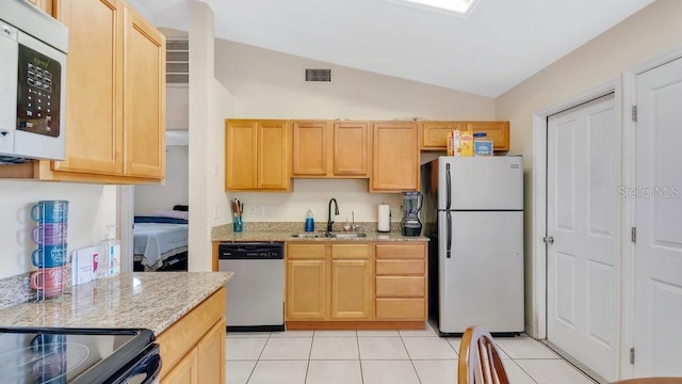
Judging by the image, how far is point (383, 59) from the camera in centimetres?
353

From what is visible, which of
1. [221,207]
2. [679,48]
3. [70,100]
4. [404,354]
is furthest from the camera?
[221,207]

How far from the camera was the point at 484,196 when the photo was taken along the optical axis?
125 inches

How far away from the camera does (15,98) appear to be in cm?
96

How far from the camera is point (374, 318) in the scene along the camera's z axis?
3330 millimetres

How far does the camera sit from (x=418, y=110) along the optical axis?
3984mm

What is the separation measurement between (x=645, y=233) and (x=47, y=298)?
3.15m

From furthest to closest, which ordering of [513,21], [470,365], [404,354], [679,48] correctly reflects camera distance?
[404,354]
[513,21]
[679,48]
[470,365]

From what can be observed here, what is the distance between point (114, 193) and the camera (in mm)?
2008

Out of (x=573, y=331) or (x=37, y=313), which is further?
(x=573, y=331)

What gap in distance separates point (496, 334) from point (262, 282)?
229cm

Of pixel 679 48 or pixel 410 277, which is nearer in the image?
pixel 679 48

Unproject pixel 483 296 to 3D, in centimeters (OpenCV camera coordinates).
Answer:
(134, 98, 317)

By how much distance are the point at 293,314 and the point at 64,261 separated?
7.19ft

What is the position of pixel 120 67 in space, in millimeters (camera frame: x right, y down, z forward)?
(-994, -561, 1522)

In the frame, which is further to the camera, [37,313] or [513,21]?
[513,21]

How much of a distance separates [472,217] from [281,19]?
257 cm

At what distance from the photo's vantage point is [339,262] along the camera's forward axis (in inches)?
132

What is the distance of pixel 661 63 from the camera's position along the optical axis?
193 cm

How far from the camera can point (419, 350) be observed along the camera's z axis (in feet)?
9.62

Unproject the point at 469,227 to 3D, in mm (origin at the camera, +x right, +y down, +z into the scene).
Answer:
(1209, 336, 3176)

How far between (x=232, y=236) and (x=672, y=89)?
136 inches

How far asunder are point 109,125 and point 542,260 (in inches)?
136
